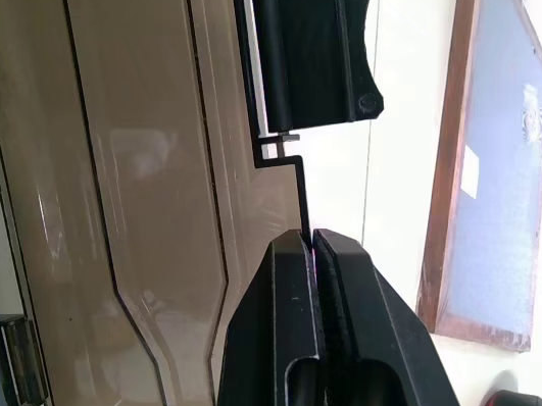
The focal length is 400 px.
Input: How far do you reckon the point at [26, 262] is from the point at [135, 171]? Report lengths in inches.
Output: Around 1.7 in, point to point.
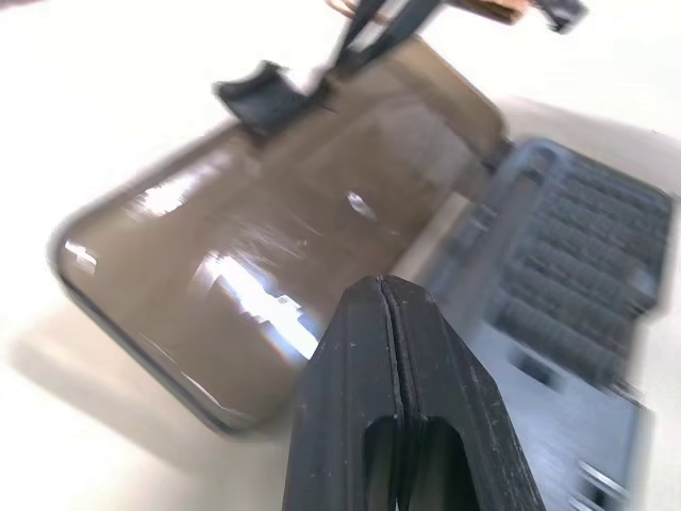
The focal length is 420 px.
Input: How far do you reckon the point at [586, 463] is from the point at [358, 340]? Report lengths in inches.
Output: Around 3.3 in, point to point.
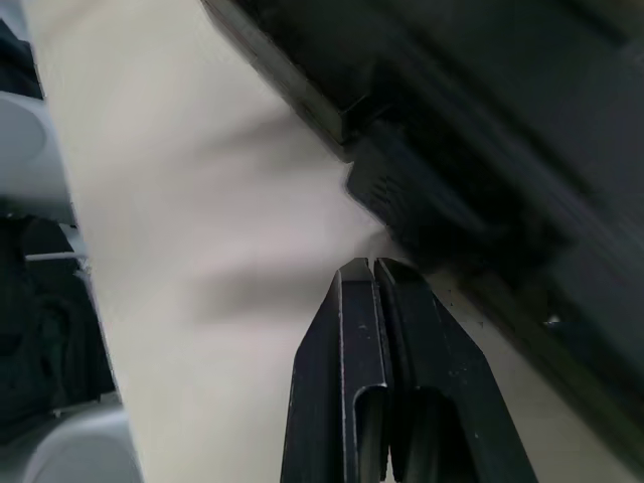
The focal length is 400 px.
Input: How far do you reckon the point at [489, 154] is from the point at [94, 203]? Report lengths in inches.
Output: Around 5.1 in, point to point.
